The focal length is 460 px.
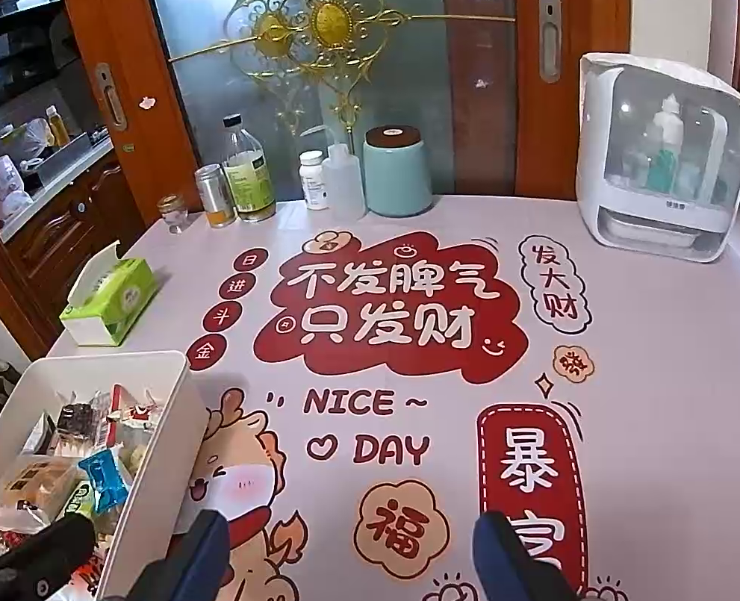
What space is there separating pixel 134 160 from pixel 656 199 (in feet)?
3.10

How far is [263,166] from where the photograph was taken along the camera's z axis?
0.76 metres

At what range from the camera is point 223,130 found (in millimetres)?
798

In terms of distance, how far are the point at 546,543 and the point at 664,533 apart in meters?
0.12

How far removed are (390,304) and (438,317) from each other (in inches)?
2.53

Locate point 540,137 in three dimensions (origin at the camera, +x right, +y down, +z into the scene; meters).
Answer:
(0.295, -0.297, 0.729)

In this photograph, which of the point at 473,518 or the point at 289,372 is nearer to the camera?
the point at 473,518

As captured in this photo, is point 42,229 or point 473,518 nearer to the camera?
point 473,518

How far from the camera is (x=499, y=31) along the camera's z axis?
641 millimetres

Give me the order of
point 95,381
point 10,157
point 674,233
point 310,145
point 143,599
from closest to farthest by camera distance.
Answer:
point 143,599
point 95,381
point 674,233
point 310,145
point 10,157

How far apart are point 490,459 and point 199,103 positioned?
77.2cm

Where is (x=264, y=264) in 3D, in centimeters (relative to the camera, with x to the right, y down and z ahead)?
(-15.7, -5.7, 67.8)

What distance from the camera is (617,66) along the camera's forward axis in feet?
1.61

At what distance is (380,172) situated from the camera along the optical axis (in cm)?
70.2

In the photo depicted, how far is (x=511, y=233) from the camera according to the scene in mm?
682

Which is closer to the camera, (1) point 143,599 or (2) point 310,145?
(1) point 143,599

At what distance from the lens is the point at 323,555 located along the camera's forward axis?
0.33 metres

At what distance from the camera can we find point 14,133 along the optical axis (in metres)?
1.29

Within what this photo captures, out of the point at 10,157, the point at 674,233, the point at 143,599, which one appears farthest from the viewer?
the point at 10,157

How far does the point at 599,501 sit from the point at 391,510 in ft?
0.62

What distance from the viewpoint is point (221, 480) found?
392mm

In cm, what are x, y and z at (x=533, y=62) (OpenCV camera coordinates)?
(26.6, -40.8, 65.2)

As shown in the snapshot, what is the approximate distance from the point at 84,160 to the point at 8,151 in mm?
329
